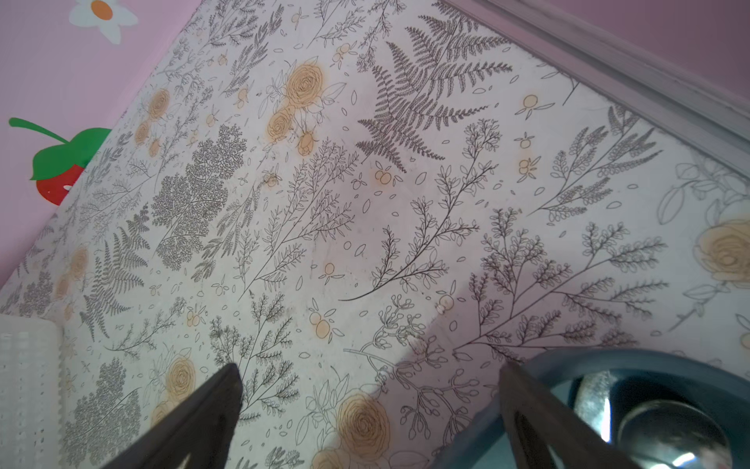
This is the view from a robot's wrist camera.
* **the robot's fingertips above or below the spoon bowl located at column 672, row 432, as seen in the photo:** above
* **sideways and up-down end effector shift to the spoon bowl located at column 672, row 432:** right by 0.134 meters, down by 0.039 meters
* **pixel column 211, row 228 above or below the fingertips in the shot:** above
